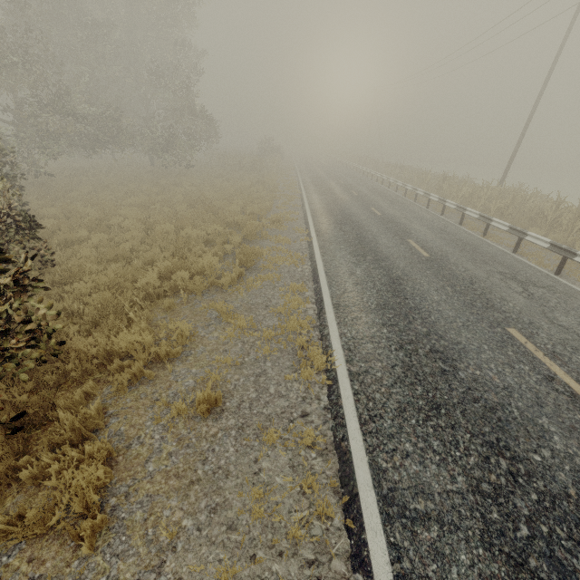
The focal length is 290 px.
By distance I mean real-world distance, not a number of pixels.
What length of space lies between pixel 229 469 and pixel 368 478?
1611mm

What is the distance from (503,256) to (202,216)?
11.7 meters

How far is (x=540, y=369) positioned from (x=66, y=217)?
16076 mm

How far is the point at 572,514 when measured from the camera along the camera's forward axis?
9.72ft

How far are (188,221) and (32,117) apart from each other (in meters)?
12.6

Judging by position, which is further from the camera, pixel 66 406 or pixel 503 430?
pixel 66 406

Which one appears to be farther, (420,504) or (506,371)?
(506,371)

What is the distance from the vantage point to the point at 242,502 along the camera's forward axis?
10.3ft

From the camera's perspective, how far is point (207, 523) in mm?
2961

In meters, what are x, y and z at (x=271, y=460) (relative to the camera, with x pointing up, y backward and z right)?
(-2.10, -3.56, -0.23)

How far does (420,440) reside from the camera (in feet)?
12.0

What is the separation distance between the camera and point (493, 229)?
46.9 ft

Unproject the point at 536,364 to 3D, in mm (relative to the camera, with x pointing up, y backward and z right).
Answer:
(-1284, -4980, 4226)

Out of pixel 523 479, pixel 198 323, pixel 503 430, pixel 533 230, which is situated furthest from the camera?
pixel 533 230

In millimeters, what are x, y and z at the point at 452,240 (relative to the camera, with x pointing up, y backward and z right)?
(1955, -11477, 6438)

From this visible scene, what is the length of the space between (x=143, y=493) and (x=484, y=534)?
3.51 m

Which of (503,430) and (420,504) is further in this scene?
(503,430)

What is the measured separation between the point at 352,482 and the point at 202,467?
1.75m

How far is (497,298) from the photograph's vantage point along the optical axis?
7.13 m

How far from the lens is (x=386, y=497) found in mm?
3105

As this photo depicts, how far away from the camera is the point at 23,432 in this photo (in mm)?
3709

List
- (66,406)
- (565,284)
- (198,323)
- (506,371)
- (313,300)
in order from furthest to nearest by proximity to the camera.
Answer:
1. (565,284)
2. (313,300)
3. (198,323)
4. (506,371)
5. (66,406)
